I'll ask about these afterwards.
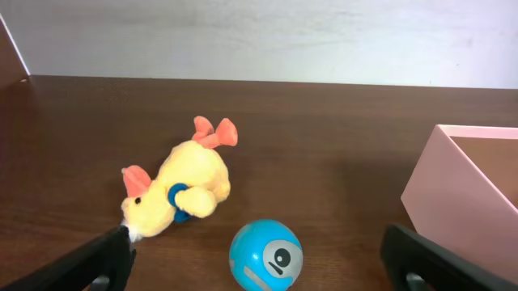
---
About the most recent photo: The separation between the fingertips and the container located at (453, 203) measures 217 millimetres.
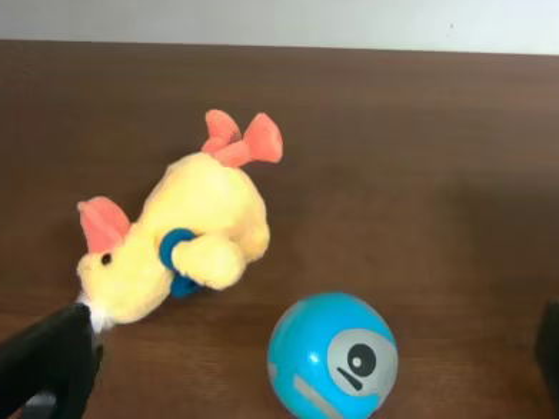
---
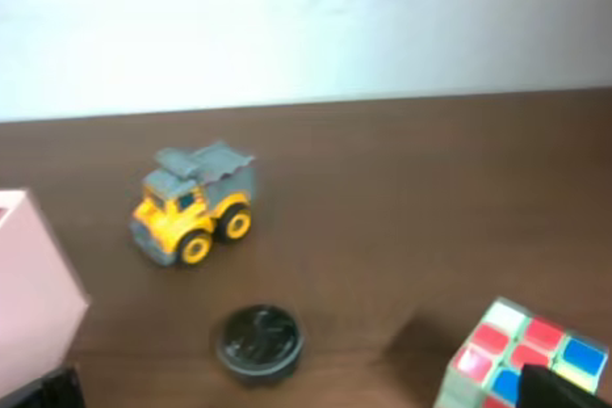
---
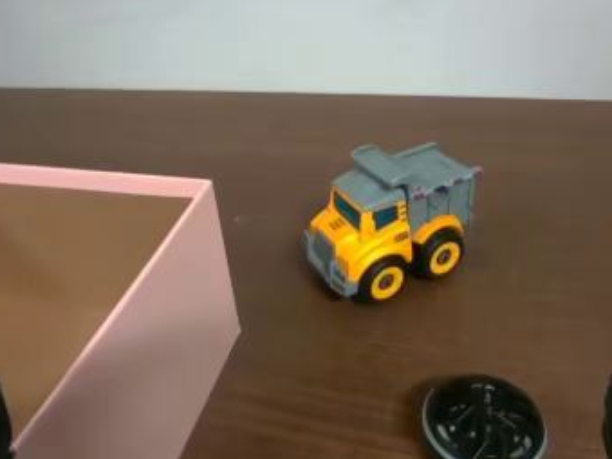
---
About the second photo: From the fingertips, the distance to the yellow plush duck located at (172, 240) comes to 172 millimetres.
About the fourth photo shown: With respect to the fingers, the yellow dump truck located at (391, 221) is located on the right.
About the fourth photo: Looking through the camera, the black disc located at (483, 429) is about 251 millimetres away.
